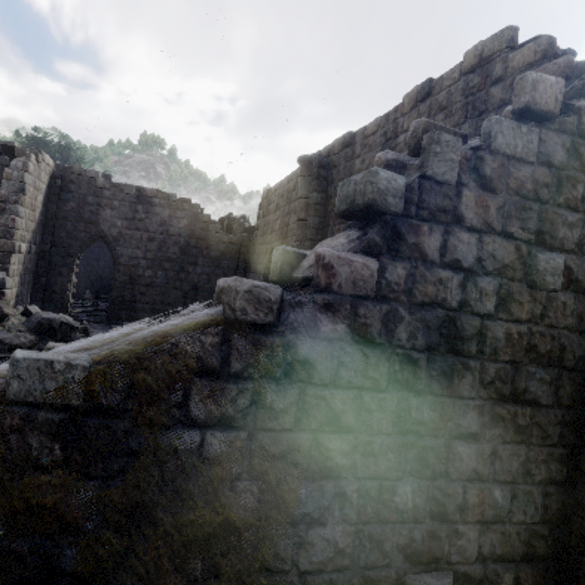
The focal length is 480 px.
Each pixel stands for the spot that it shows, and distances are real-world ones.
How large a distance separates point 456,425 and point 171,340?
114 inches

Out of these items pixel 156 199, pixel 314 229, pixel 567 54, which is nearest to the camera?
pixel 567 54

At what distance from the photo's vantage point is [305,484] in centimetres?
421

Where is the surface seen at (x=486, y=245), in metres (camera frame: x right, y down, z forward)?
(1.92, -0.46, 4.71)

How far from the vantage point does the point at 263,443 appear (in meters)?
4.07

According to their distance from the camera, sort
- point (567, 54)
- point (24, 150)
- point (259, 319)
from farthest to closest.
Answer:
point (24, 150)
point (567, 54)
point (259, 319)

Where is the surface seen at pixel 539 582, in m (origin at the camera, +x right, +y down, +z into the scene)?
(2.66, 3.12, 5.07)

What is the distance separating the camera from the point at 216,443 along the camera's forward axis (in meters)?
3.94

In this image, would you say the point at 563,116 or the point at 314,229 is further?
the point at 314,229

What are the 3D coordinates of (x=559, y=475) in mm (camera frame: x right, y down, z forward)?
(2873, 1978, 5085)

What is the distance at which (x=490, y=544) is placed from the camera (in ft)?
16.0

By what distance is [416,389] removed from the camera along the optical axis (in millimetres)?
4544

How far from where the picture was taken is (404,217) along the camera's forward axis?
444 cm

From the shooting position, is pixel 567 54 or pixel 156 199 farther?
pixel 156 199

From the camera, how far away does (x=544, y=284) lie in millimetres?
4858

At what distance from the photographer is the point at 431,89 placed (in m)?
9.28

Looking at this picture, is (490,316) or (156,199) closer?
(490,316)

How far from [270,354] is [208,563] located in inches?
71.0

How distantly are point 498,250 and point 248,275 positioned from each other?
1817 cm

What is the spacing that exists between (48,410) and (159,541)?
1.36 m

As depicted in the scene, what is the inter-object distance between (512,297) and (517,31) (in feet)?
16.5

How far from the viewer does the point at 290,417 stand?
4149 millimetres

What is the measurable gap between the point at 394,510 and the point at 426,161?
3330mm
